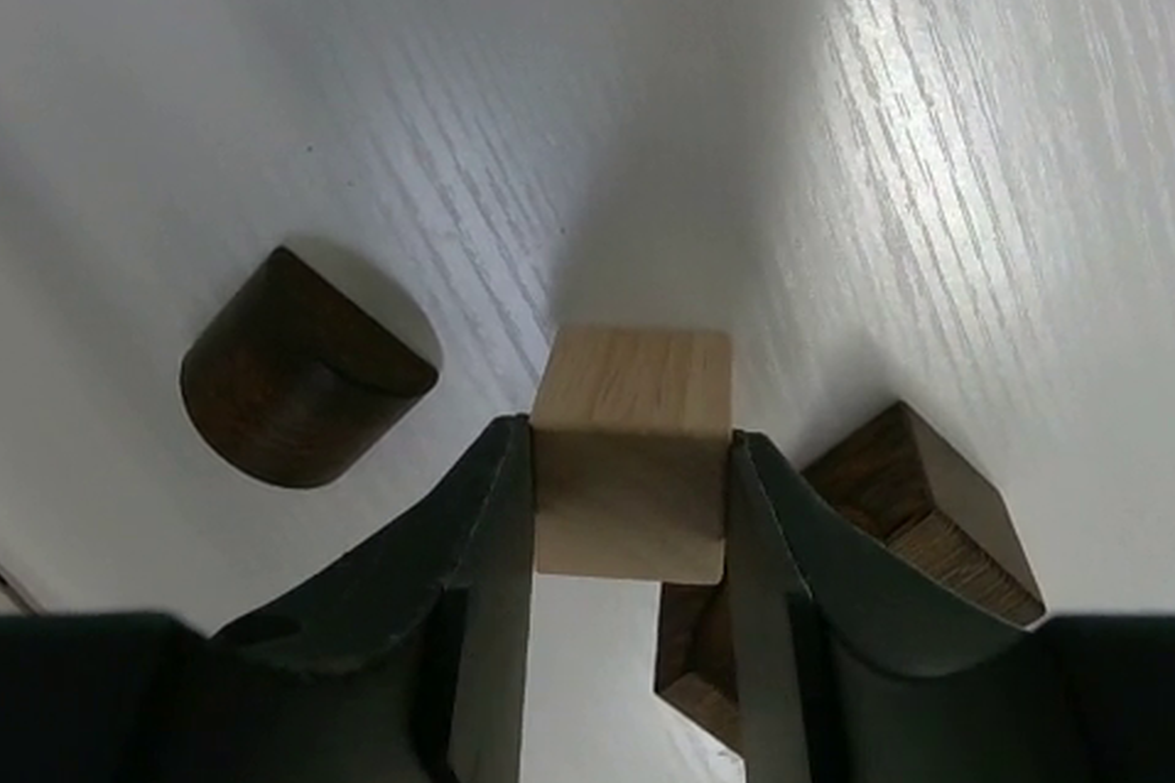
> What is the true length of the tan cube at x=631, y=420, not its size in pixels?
About 39mm
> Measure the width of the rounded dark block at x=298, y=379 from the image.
About 33mm
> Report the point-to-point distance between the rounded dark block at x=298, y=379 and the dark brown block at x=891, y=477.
About 96mm
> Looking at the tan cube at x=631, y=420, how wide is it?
About 27mm
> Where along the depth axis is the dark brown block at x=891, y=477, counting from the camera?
About 155mm
